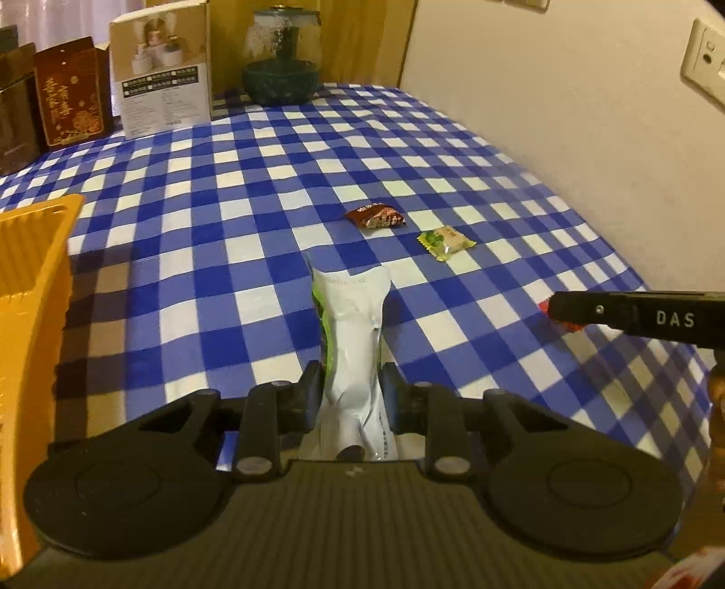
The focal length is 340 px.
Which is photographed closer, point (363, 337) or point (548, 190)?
point (363, 337)

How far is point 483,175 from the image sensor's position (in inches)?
15.68

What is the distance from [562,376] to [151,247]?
33.2 cm

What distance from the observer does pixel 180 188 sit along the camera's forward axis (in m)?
0.30

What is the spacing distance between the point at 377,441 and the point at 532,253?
0.26 meters

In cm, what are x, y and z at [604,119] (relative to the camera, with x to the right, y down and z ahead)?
(31.8, -21.0, 29.7)

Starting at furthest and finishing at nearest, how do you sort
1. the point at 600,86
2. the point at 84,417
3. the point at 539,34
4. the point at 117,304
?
the point at 539,34
the point at 600,86
the point at 117,304
the point at 84,417

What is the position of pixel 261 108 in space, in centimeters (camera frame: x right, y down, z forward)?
(-14.1, -27.5, 46.0)

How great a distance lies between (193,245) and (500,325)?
9.54 inches

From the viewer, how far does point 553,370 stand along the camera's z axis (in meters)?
0.21

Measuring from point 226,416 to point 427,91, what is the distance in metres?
0.68

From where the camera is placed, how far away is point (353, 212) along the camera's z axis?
28.9 cm

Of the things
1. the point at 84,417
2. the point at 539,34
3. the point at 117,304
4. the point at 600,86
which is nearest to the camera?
the point at 84,417

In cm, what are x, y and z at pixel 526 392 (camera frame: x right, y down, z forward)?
(11.4, 7.0, 19.3)

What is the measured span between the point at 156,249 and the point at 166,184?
103mm

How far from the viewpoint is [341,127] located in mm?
439

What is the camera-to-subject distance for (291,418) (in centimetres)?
9.4

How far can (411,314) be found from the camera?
0.23 meters

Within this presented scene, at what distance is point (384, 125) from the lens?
0.47 meters

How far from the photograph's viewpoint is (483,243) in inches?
11.59

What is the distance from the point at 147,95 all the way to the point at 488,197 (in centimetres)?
46.3

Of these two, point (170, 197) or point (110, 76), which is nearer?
point (170, 197)

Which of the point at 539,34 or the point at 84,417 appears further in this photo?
the point at 539,34
